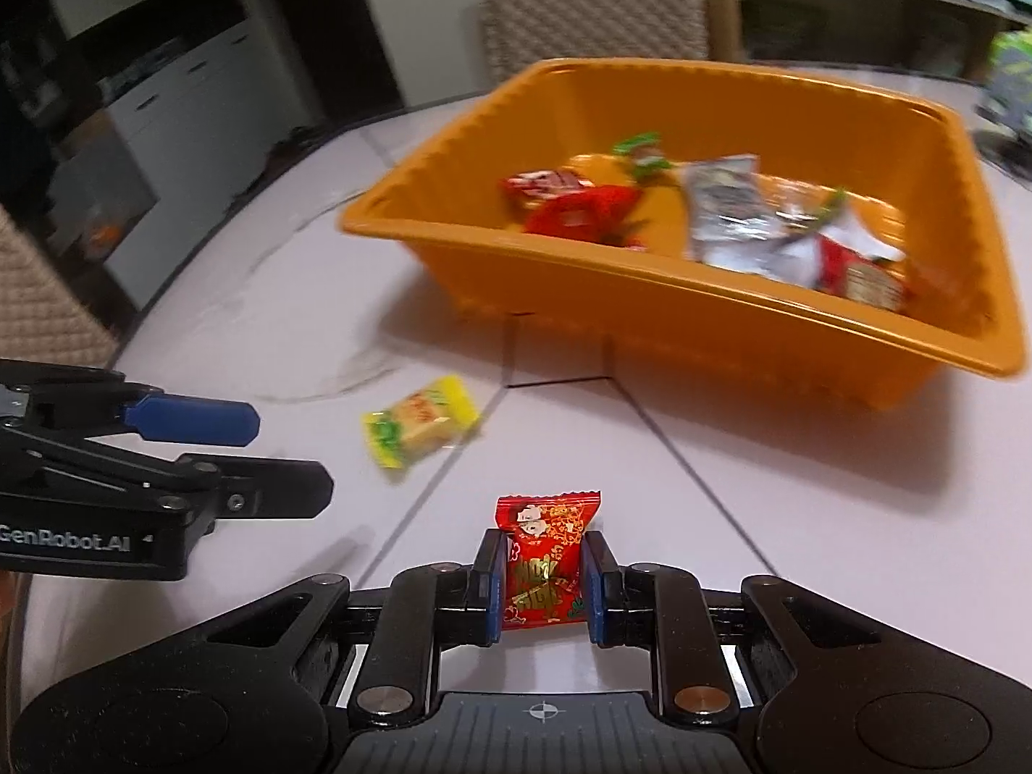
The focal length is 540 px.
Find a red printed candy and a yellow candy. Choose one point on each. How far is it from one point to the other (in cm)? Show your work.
Red printed candy: pixel (544, 565), depth ≈ 13.9 cm
Yellow candy: pixel (421, 424), depth ≈ 21.3 cm
Offset across the image ≈ 6.1 cm
Depth offset = 21.3 - 13.9 = 7.4 cm
Total distance = sqrt(offset across the image^2 + depth offset^2) = sqrt(6.1^2 + 7.4^2) = 9.6 cm
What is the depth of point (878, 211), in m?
0.257
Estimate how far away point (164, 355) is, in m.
0.323
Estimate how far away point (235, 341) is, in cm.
30.7
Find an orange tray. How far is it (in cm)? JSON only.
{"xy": [688, 319], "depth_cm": 19.2}
